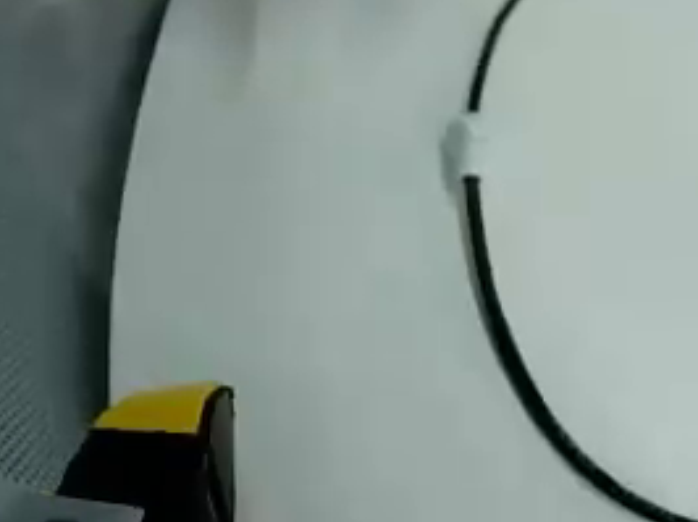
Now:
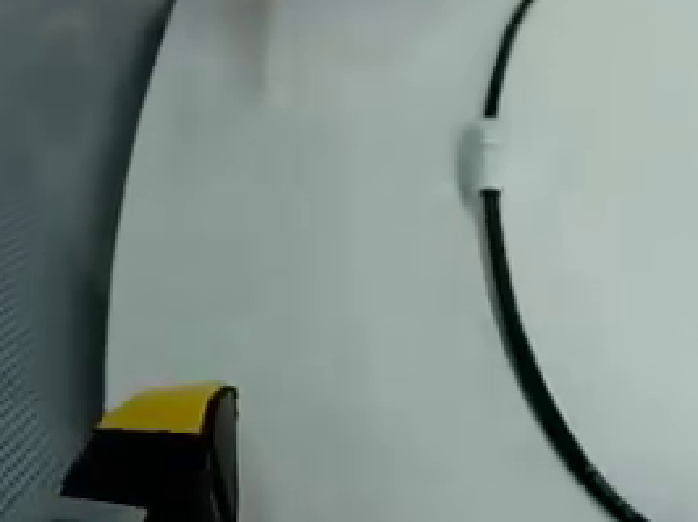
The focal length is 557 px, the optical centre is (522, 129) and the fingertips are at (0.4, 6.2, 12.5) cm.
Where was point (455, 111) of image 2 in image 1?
[440, 106]
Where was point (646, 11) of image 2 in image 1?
[623, 19]
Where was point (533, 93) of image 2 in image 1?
[516, 89]
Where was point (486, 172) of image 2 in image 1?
[469, 163]
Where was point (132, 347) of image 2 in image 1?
[132, 339]
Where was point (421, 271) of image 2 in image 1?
[408, 255]
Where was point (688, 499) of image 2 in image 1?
[662, 471]
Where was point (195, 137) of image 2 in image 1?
[193, 125]
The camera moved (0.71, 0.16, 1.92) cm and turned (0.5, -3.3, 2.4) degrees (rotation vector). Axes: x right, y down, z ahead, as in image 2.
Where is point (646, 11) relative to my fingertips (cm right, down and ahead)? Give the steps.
Match in image 1: (623, 19)
Lens distortion: small
With the camera's turn undone = (623, 19) rotated by (-0.5, 3.3, -2.4) degrees = (652, 18)
Parallax in y = 18 - 11 = 7 px, too small to triangulate
Estimated depth ~ 31.0 cm
Right of the camera ~ 7.1 cm
Down from the camera ~ -6.8 cm
Offset = (right, down, depth) - fingertips = (7.1, -6.8, 31.0) - (0.4, 6.2, 12.5) = (6.7, -13.0, 18.5) cm
Between the fingers? no
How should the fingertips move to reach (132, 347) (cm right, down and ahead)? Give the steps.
Match in image 1: (132, 339)
Lens distortion: too large to triangulate
Estimated depth ~ 16.9 cm
Right of the camera ~ -15.6 cm
Down from the camera ~ 8.7 cm
Offset = (right, down, depth) - fingertips = (-15.6, 8.7, 16.9) - (0.4, 6.2, 12.5) = (-16.0, 2.5, 4.4) cm
Between the fingers? no
